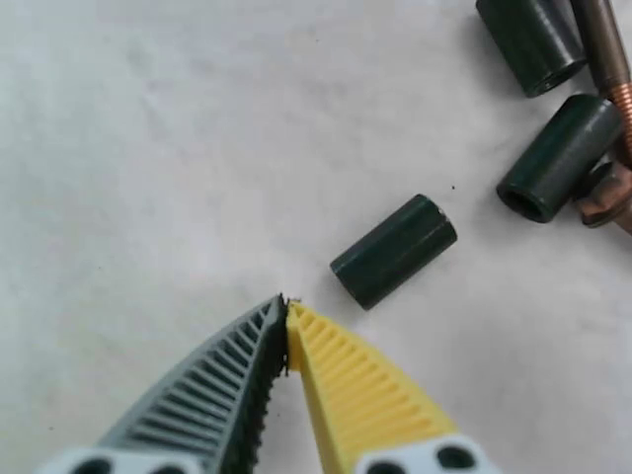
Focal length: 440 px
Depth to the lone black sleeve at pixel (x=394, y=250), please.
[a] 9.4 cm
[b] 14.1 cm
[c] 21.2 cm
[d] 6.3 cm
b
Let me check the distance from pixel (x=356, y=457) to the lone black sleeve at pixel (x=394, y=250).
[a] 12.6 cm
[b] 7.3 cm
b
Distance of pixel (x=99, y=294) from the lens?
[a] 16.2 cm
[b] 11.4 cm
a
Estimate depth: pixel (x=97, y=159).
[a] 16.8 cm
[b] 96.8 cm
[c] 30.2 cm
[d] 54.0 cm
a
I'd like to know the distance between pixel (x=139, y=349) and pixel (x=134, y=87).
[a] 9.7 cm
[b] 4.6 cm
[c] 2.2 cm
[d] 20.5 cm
a
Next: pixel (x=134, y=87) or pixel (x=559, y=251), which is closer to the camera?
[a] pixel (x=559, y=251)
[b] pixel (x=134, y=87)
a
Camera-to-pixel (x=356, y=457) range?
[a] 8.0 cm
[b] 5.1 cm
a
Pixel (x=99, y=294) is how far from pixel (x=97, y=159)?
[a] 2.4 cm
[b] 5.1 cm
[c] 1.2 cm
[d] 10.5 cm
b
